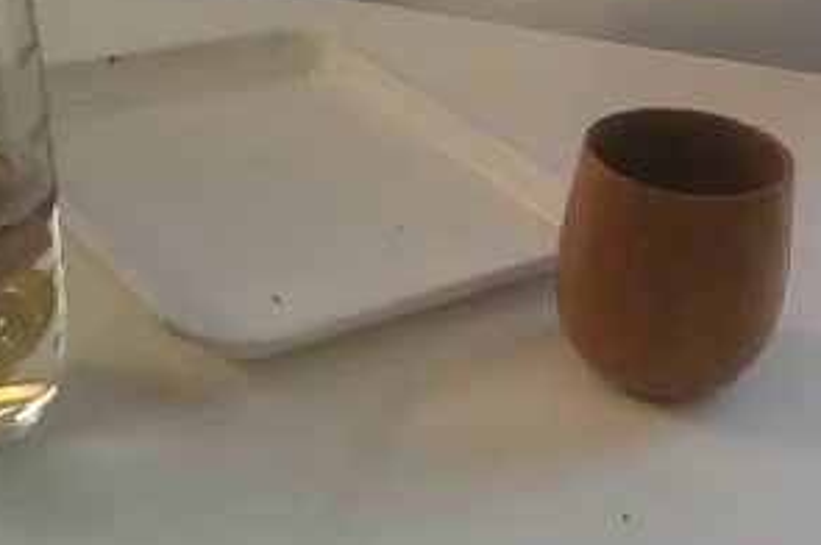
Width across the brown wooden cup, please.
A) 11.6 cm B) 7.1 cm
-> B
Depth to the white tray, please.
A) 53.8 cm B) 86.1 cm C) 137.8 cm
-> A
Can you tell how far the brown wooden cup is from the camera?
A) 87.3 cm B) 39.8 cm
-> B
